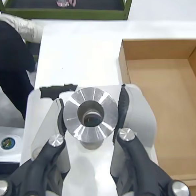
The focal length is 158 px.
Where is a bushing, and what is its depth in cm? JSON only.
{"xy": [76, 118], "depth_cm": 10.7}
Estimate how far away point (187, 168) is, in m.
0.300
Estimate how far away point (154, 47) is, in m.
0.410
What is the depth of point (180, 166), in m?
0.302
